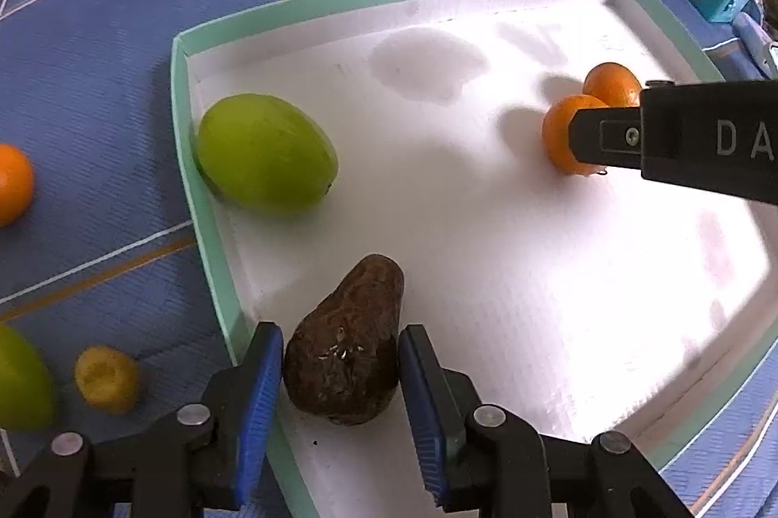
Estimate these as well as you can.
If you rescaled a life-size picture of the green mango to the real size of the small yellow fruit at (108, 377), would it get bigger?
no

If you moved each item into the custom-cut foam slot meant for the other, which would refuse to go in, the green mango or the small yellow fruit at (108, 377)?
the green mango

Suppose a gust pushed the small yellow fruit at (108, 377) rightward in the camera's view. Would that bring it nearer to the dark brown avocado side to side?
yes

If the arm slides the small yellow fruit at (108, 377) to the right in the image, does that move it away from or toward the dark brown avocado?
toward

